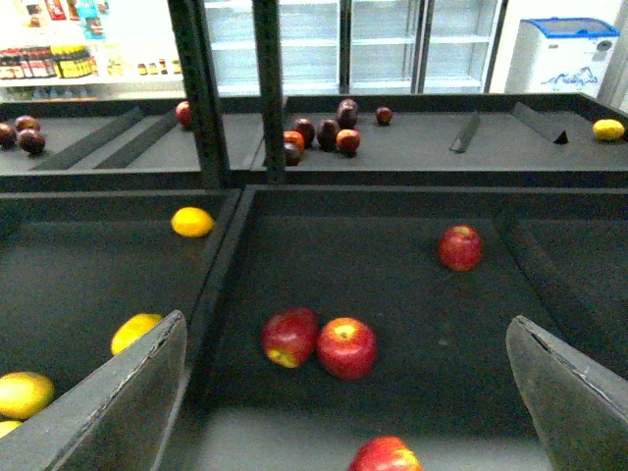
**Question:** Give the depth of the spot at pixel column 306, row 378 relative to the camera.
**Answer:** 0.548 metres

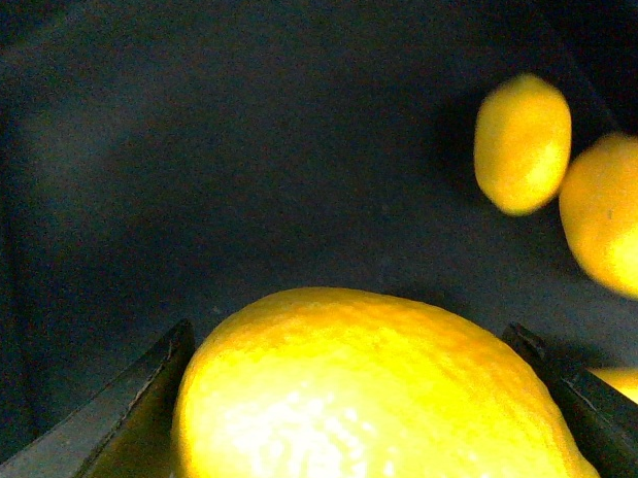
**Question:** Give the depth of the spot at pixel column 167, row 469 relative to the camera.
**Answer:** 0.077 metres

